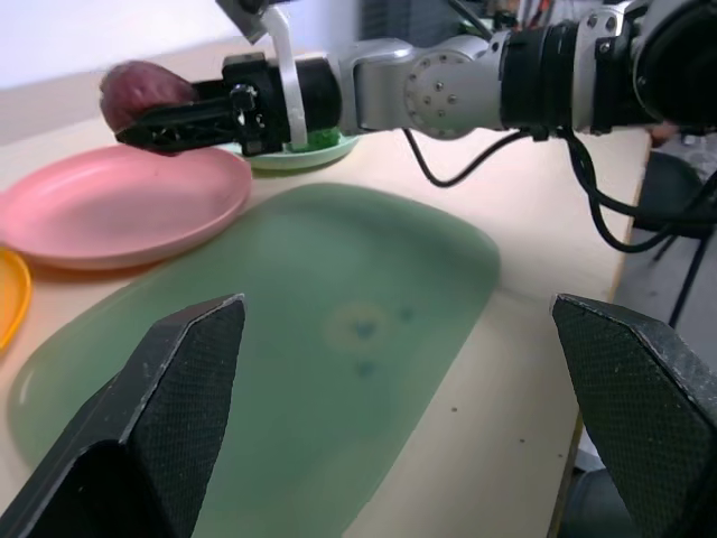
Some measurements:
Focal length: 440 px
closest between the spot at pixel 608,26 and the spot at pixel 441,45: The spot at pixel 608,26.
spatial distance the spot at pixel 608,26 to the spot at pixel 191,325: 26.5cm.
nearest pick (the spot at pixel 653,427, the spot at pixel 394,196): The spot at pixel 653,427.
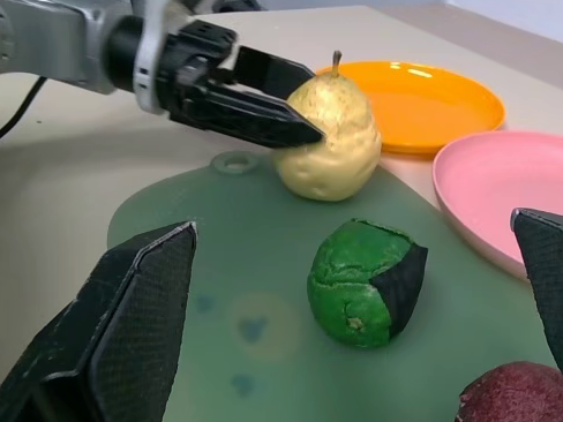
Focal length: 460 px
closest between the spot at pixel 263,202 and the spot at pixel 277,382: The spot at pixel 277,382.
spatial distance the spot at pixel 173,176 to the spot at pixel 129,74: 8.3cm.
nearest pick (the spot at pixel 226,102, the spot at pixel 269,180): The spot at pixel 226,102.
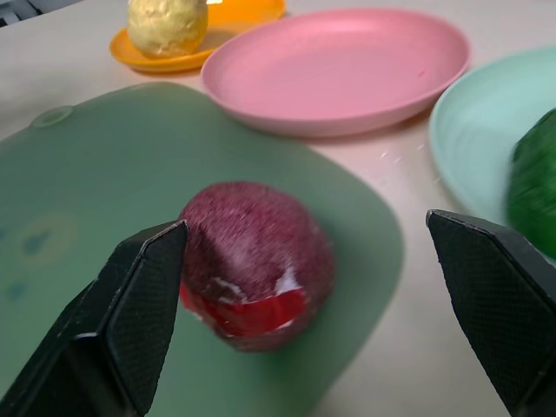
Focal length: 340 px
closest between the spot at pixel 401,153 and the spot at pixel 108,321: The spot at pixel 108,321.
spatial distance the spot at pixel 329,345 to the spot at pixel 500,182: 11.7cm.
nearest pick (the spot at pixel 485,92, the spot at pixel 500,182): The spot at pixel 500,182.
